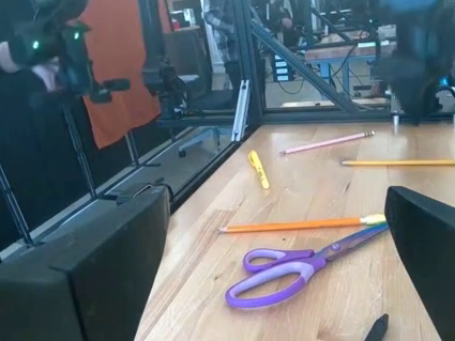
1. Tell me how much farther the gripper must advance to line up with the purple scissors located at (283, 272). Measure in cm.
17.9cm
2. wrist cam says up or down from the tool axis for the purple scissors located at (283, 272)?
Down
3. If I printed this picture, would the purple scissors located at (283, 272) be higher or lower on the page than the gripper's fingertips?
Lower
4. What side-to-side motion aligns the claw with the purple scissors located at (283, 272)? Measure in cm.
Right: 2.3cm
